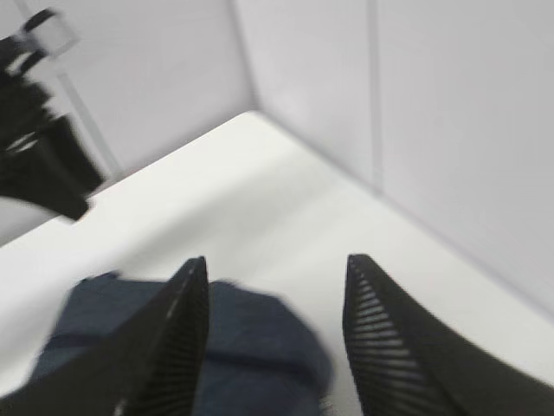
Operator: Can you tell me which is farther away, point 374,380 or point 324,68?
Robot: point 324,68
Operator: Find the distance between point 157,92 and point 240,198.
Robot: 0.262 m
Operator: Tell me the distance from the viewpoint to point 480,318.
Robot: 0.466 m
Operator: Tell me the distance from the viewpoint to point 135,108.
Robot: 0.777 m
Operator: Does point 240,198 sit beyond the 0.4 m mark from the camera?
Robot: yes
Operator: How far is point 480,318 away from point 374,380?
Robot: 0.435 m
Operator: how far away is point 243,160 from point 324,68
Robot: 0.236 m
